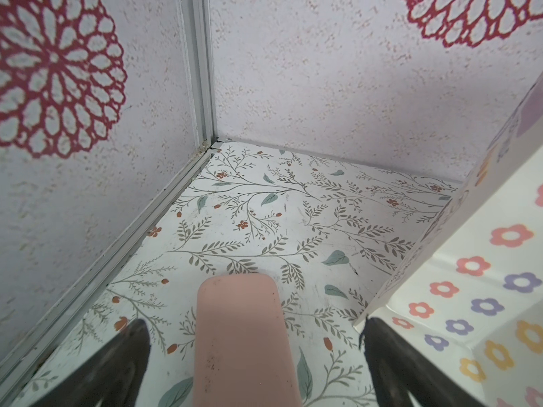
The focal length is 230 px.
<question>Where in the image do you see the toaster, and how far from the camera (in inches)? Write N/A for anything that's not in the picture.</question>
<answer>N/A</answer>
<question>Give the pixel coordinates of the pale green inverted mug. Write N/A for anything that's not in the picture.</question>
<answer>N/A</answer>
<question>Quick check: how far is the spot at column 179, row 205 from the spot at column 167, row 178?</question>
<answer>around 4.7 in</answer>
